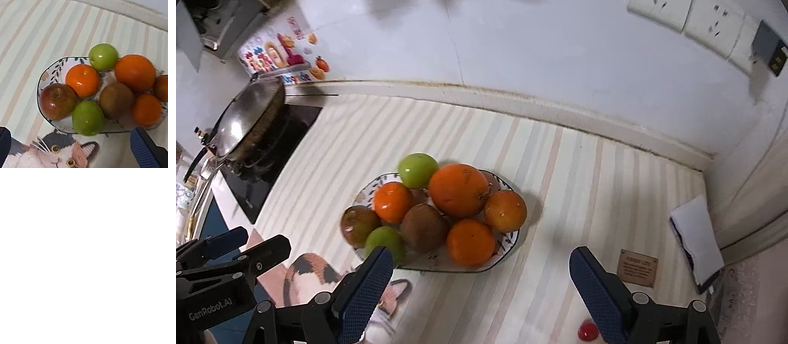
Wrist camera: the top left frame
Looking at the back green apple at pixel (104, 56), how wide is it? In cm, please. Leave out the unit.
6
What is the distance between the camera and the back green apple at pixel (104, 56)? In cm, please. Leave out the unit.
32
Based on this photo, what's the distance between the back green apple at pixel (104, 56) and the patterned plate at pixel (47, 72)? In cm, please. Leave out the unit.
12
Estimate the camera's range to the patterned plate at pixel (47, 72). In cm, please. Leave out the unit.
35
